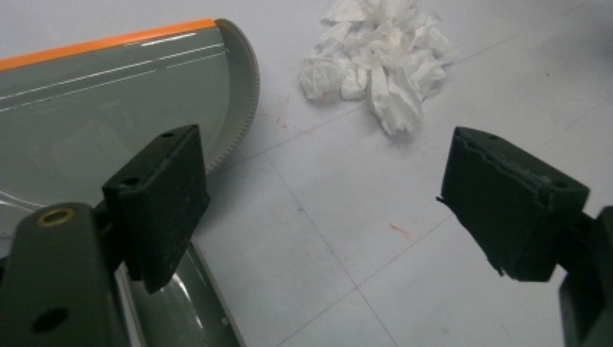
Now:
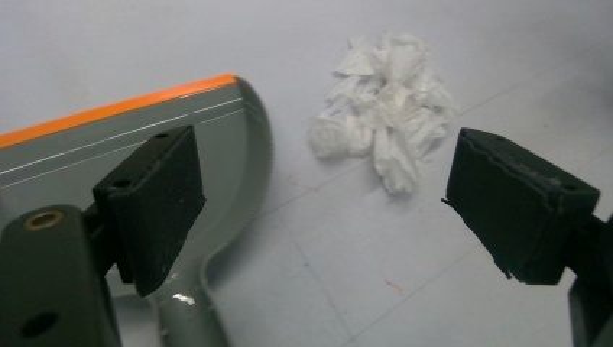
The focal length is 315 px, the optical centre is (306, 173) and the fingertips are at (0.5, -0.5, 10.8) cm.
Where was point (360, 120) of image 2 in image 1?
[354, 61]
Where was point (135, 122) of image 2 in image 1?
[99, 65]
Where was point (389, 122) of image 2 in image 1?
[385, 60]
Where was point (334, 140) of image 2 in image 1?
[326, 80]
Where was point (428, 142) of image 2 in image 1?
[428, 84]
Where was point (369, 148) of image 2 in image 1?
[364, 90]
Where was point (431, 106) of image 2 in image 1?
[429, 47]
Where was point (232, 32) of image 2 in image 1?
out of view
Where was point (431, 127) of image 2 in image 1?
[431, 67]
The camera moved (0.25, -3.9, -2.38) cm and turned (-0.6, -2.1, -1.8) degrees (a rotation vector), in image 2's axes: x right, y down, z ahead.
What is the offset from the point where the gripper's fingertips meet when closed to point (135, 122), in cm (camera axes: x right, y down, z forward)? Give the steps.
Match in image 1: (99, 65)
Lens distortion: small
Corrected for the turn = (99, 65) rotated by (0.6, 2.1, 1.8) degrees = (118, 58)
Shift in y = 58 - 122 = -64 px
Pixels from centre = 58 - 173 = -115 px
Depth = (focal length * move down - pixels from centre * move ahead) / shift = (315 * (-3.9) - (-115) * (-2.38)) / (-64) = (-1228.5 - 273.7) / (-64) = -1502.2 / (-64) = 23.5 cm
Right of the camera: about -13.0 cm
Down from the camera: about -3.9 cm
From the fingertips = (right, down, depth) - fingertips = (-13.0, -3.9, 23.5) - (0.5, -0.5, 10.8) = (-13.5, -3.4, 12.7) cm
Between the fingers? no
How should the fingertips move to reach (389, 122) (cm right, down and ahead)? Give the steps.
Match in image 1: (385, 60)
Lens distortion: small
Corrected for the turn = (385, 60) rotated by (0.6, 2.1, 1.8) degrees = (401, 58)
Shift in y = 58 - 122 = -64 px
Pixels from centre = 58 - 173 = -115 px
Depth = (focal length * move down - pixels from centre * move ahead) / shift = (315 * (-3.9) - (-115) * (-2.38)) / (-64) = (-1228.5 - 273.7) / (-64) = -1502.2 / (-64) = 23.5 cm
Right of the camera = (x - centre x) * depth / focal length = (389 - 306) * 23.5 / 315 = 6.2 cm
Down from the camera = (y - centre y) * depth / focal length = (122 - 173) * 23.5 / 315 = -3.8 cm
From the fingertips = (right, down, depth) - fingertips = (6.2, -3.8, 23.5) - (0.5, -0.5, 10.8) = (5.7, -3.3, 12.7) cm
Between the fingers? no
